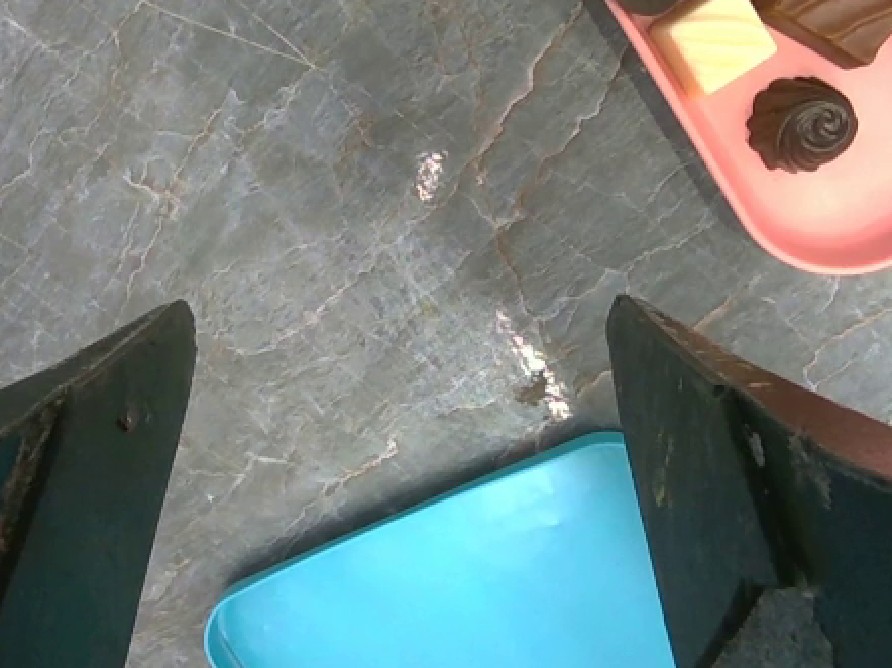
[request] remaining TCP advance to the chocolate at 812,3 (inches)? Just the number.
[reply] 4.1
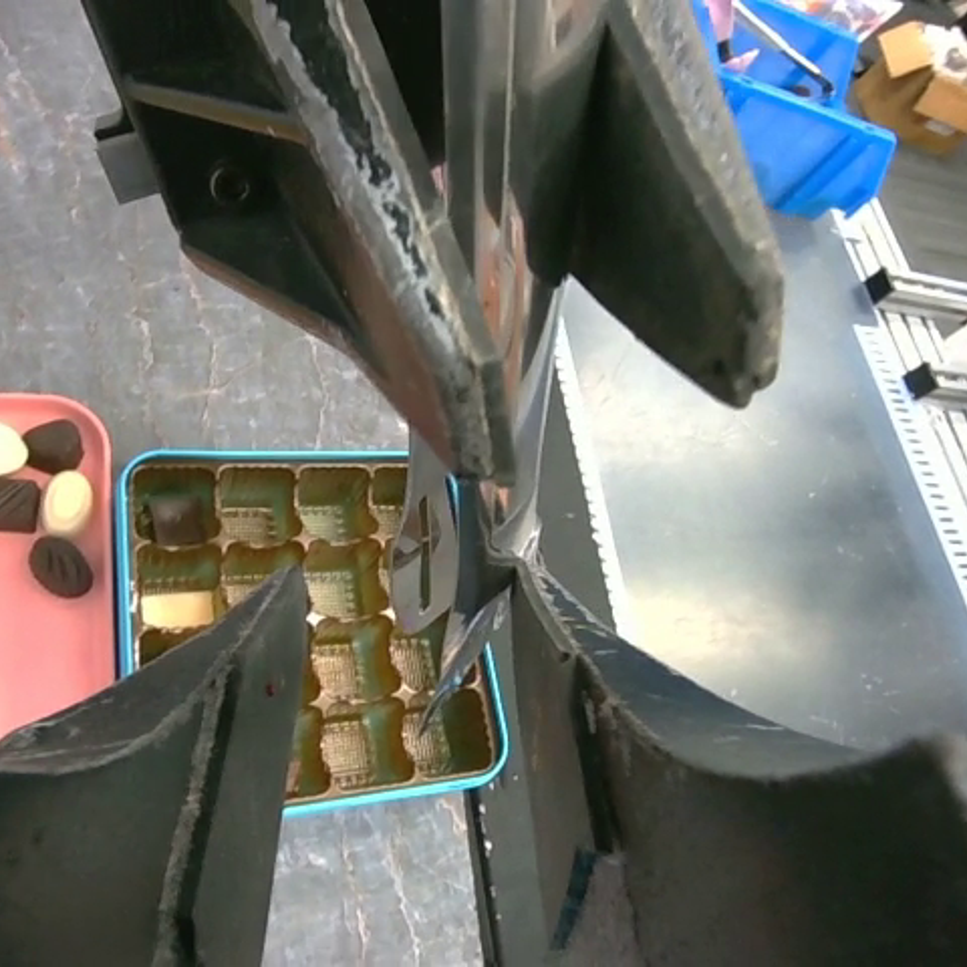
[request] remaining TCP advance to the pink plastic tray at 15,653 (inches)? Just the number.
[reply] 4.1
